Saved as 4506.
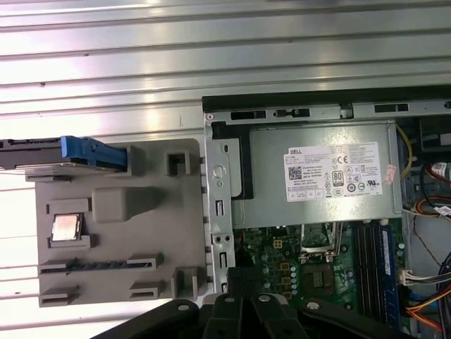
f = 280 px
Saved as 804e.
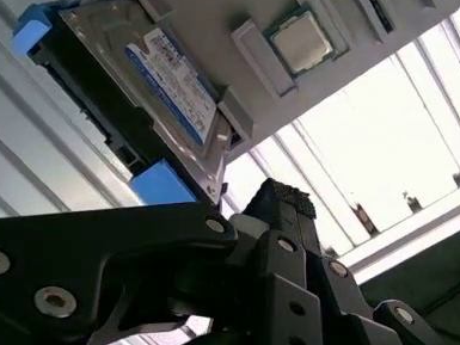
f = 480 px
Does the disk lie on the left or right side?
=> left
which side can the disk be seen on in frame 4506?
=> left
